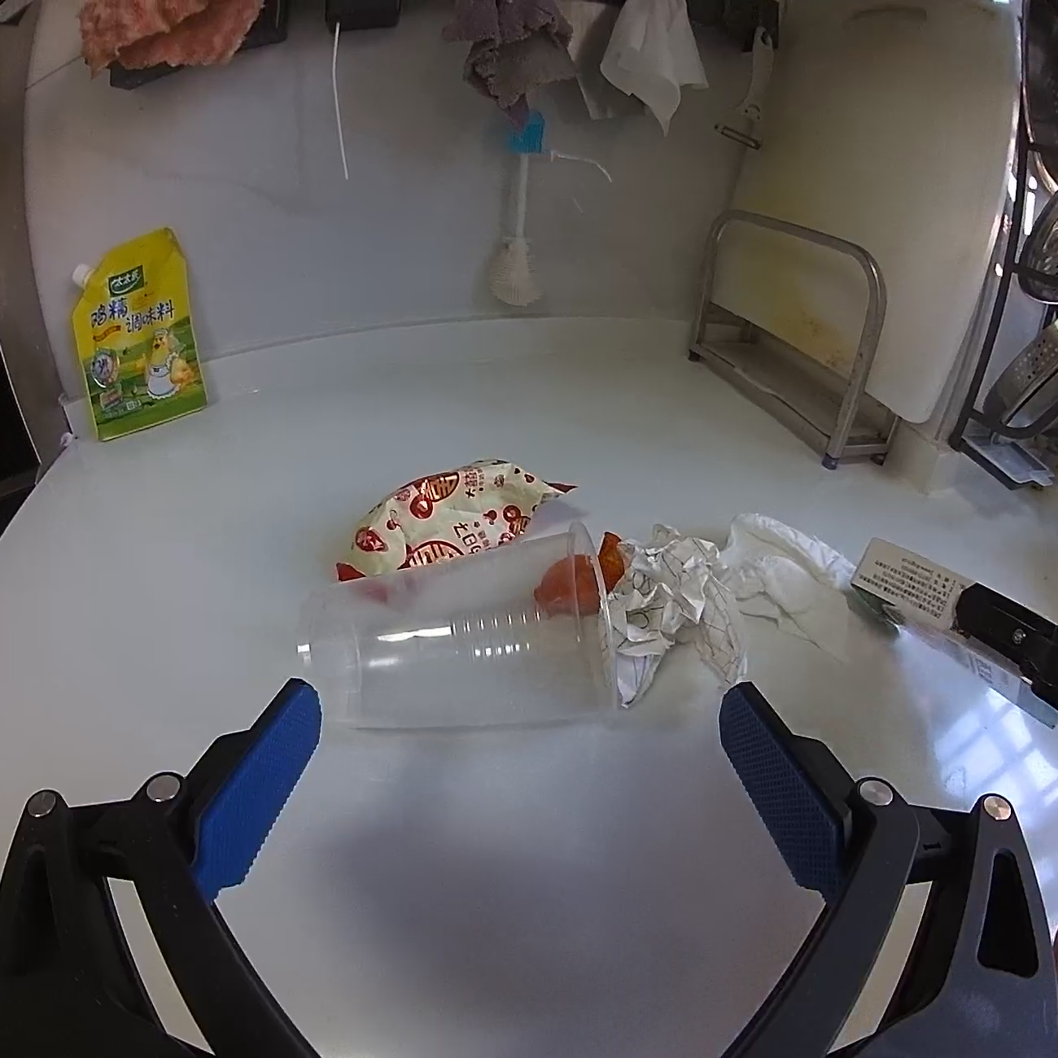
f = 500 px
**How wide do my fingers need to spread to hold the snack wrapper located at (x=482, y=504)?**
4 cm

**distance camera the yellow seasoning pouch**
32 cm

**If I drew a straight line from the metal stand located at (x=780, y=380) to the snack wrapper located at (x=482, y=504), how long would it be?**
33 cm

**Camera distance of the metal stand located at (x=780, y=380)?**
40 cm

